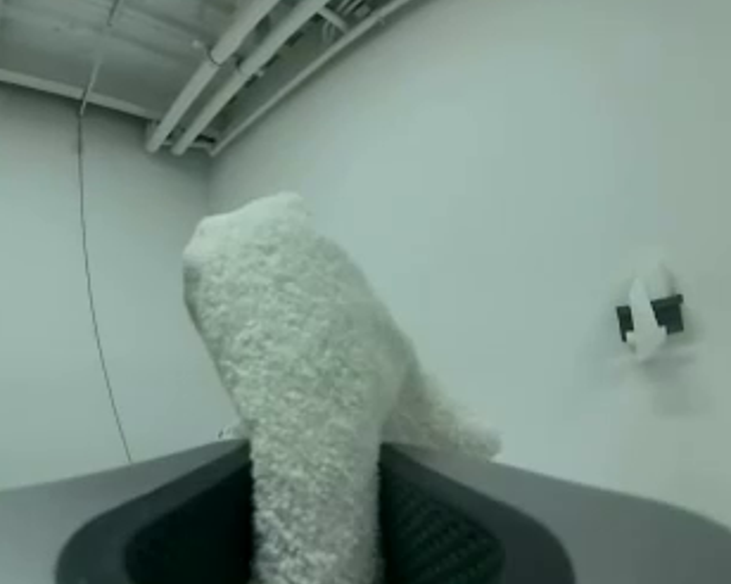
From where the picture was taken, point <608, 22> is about 88 centimeters away.
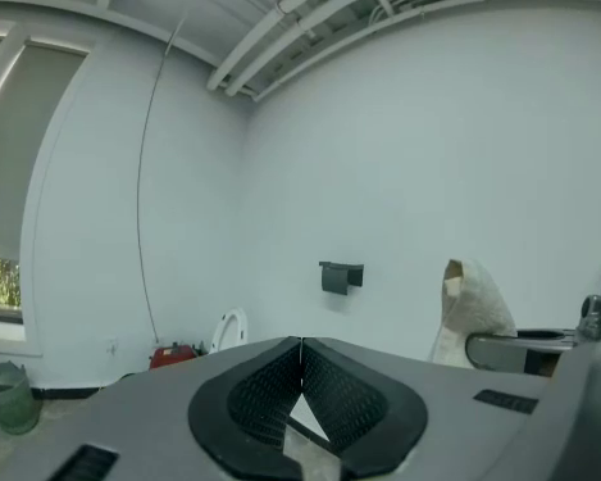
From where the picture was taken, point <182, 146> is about 130 centimeters away.
